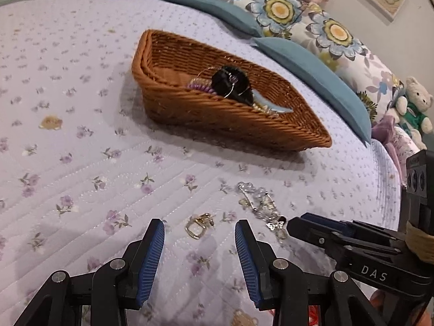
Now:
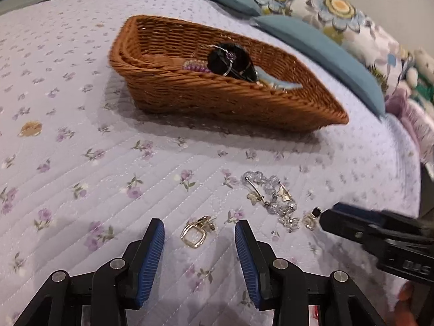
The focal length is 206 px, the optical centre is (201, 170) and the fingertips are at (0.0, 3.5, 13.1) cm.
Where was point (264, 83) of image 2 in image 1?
[259, 105]
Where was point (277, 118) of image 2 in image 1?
[268, 138]
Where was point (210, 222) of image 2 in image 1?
[210, 219]
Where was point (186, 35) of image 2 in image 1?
[193, 53]
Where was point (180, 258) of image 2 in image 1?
[183, 246]
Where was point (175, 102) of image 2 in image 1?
[183, 116]
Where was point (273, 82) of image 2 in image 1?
[267, 105]
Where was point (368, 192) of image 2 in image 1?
[346, 209]
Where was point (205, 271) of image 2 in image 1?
[204, 259]
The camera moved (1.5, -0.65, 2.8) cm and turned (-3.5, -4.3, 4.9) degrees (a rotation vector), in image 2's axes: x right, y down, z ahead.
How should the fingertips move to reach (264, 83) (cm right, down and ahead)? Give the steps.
Same point in image 1: (259, 105)
Lens distortion: too large to triangulate
Depth ≈ 26.0 cm
Right of the camera ≈ 8.9 cm
Down from the camera ≈ -12.2 cm
Offset = (right, down, depth) − fingertips = (8.9, -12.2, 26.0) − (0.0, 3.5, 13.1) = (8.9, -15.7, 12.9) cm
Would closing now pinch that exact spot? no
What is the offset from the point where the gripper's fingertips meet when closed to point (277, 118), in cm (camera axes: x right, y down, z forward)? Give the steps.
Same point in image 1: (268, 138)
Lens distortion: small
Corrected for the turn = (268, 138) rotated by (3.5, 4.3, -4.9) degrees = (283, 117)
Parallax in x = 283 − 277 = 6 px, too small to triangulate
Depth ≈ 21.5 cm
Right of the camera ≈ 8.6 cm
Down from the camera ≈ -5.8 cm
Offset = (right, down, depth) − fingertips = (8.6, -5.8, 21.5) − (0.0, 3.5, 13.1) = (8.6, -9.3, 8.4) cm
Would closing now pinch that exact spot? no
